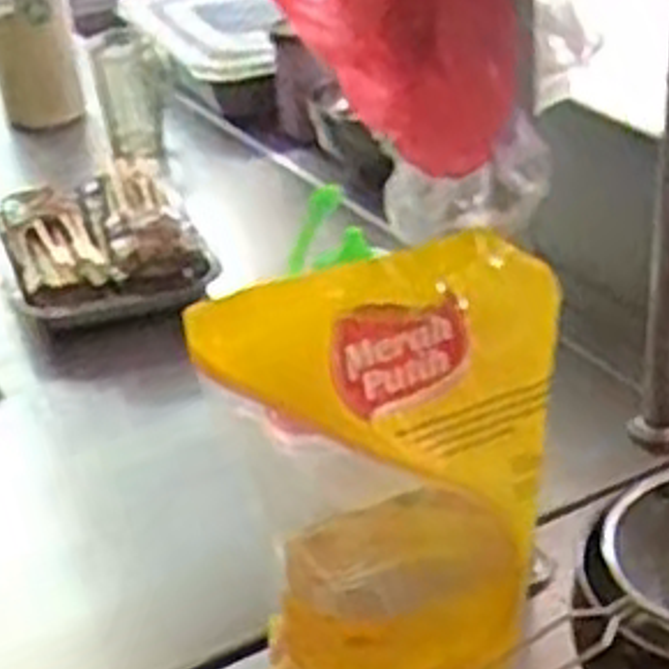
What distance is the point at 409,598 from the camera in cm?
72.8

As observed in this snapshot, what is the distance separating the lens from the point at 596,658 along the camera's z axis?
672mm

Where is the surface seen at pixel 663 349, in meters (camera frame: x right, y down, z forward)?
(0.249, 0.011, 0.998)

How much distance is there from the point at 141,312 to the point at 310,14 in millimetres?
571

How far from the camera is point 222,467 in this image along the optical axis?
3.369ft

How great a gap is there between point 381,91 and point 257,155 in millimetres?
890

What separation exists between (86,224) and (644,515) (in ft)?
2.42

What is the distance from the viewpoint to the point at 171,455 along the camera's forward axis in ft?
3.49

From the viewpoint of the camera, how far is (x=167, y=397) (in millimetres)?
1126

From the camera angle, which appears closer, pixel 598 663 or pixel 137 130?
pixel 598 663

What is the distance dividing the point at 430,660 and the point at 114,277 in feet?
1.99

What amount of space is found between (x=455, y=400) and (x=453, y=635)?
139mm

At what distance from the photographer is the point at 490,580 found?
72.6 centimetres

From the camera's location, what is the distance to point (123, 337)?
3.944ft

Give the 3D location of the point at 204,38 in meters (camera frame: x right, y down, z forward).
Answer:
(-0.195, -0.445, 2.048)

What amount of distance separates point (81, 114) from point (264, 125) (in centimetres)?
28.9

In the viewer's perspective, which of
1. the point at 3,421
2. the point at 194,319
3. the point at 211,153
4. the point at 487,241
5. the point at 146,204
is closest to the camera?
the point at 194,319

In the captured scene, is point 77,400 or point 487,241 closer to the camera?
point 487,241

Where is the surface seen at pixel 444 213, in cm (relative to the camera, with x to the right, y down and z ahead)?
(6.3, -6.9, 76.5)

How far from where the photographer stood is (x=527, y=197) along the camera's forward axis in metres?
0.71

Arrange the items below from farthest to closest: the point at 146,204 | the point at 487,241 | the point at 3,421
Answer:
the point at 146,204 > the point at 3,421 > the point at 487,241

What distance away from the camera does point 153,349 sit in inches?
46.34
